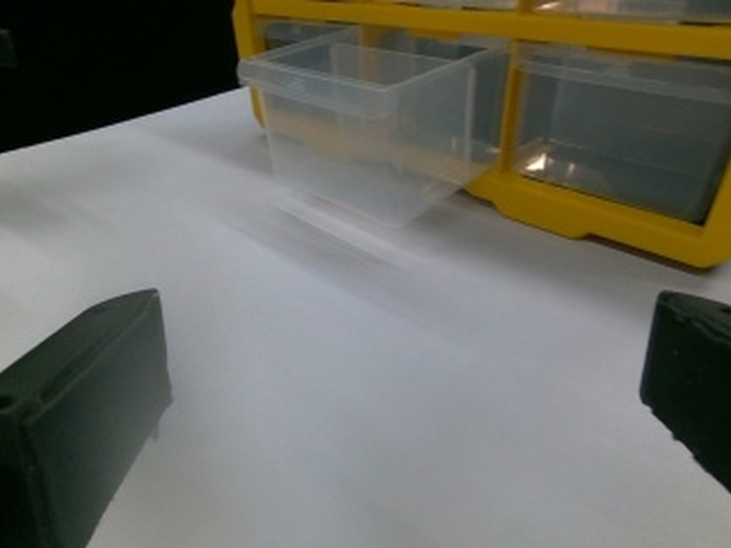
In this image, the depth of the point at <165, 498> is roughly 18 centimeters.
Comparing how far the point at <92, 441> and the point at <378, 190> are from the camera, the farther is the point at <378, 190>.
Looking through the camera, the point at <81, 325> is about 7 centimeters away.
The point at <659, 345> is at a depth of 9 centimeters.
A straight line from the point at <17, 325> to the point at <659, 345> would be 29 centimeters long.
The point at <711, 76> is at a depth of 23 centimeters.
